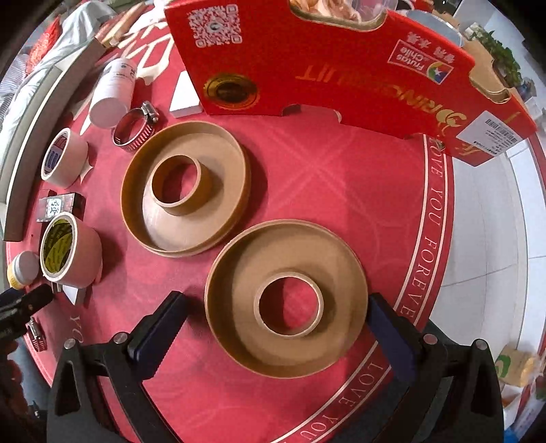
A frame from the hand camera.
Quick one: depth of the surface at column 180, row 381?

About 106 mm from the camera.

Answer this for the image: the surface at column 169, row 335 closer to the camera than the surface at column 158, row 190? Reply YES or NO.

YES

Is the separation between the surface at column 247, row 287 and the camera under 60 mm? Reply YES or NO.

NO

